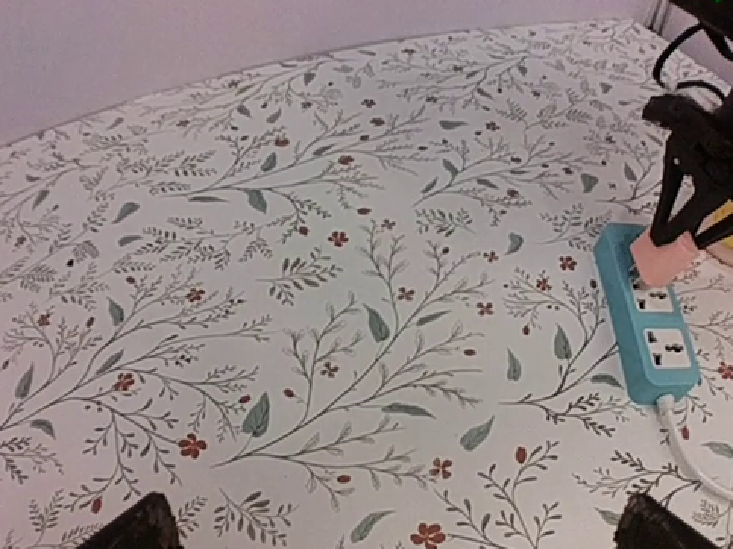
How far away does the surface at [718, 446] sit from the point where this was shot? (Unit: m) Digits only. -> 0.310
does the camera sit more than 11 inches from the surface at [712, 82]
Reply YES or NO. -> YES.
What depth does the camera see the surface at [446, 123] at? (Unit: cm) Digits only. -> 54.5
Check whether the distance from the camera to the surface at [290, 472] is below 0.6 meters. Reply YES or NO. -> YES.
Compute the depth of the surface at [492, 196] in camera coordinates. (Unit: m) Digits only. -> 0.473
